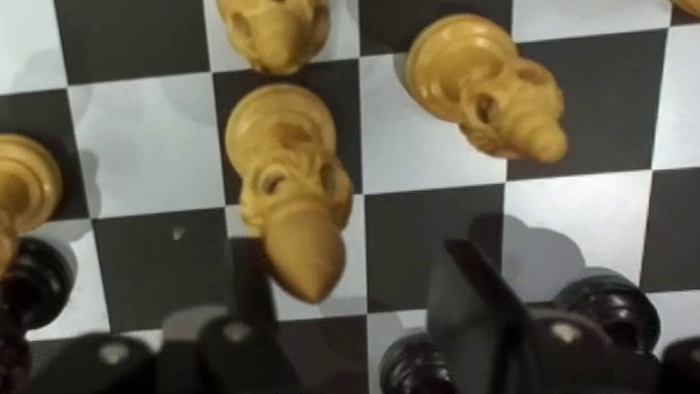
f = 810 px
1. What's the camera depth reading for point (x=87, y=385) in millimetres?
105 mm.
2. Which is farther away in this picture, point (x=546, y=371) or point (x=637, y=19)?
Point (x=637, y=19).
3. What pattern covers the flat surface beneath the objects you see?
Black and white checks
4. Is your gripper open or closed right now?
My gripper is open, with a gap between its fingers.
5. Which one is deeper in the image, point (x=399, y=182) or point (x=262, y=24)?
Point (x=399, y=182).
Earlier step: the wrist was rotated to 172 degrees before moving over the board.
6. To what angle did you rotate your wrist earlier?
172 degrees
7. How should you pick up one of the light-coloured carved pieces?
Grip gently, lift straight up, avoid neighbouring pieces
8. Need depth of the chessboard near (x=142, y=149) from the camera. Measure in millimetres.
222 mm.
